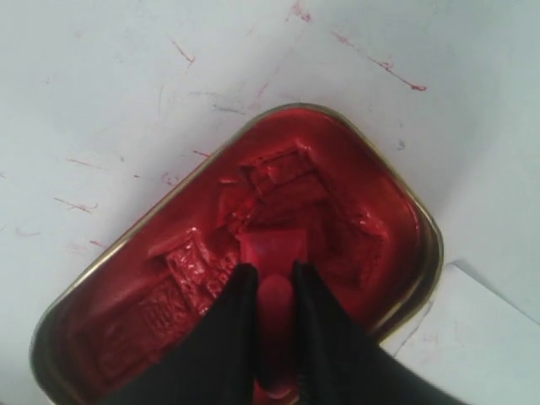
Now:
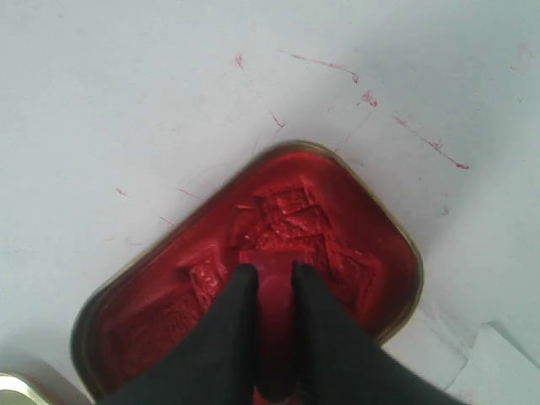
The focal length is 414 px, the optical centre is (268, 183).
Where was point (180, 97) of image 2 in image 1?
[47, 33]
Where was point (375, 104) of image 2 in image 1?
[307, 18]
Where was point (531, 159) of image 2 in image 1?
[499, 69]
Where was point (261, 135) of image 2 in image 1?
[166, 75]
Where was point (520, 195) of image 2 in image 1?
[485, 114]
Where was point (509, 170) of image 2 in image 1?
[473, 86]
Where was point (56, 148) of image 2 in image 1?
out of view
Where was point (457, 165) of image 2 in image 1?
[413, 87]
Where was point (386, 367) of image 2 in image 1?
on the gripper
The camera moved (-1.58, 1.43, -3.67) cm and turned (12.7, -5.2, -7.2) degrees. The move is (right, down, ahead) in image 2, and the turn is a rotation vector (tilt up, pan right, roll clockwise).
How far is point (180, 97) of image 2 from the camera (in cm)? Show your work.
Match in image 1: (47, 33)
Lens distortion: small
With the camera's turn undone = (47, 33) rotated by (-12.7, 5.2, 7.2) degrees = (117, 113)
Shift in x = 117 - 180 = -63 px
Pixels from centre = 117 - 268 = -151 px
Depth = (focal length * move right - pixels from centre * move ahead) / shift = (414 * (-1.58) - (-151) * (-3.67)) / (-63) = (-654.12 - 554.17) / (-63) = -1208.29 / (-63) = 19.2 cm
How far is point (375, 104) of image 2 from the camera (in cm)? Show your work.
Match in image 1: (307, 18)
Lens distortion: small
With the camera's turn undone = (307, 18) rotated by (-12.7, 5.2, 7.2) degrees = (356, 124)
Shift in y = 124 - 104 = 20 px
Pixels from centre = 124 - 183 = -59 px
Depth = (focal length * move down - pixels from centre * move ahead) / shift = (414 * 1.43 - (-59) * (-3.67)) / 20 = (592.02 - 216.53) / 20 = 375.49 / 20 = 18.8 cm
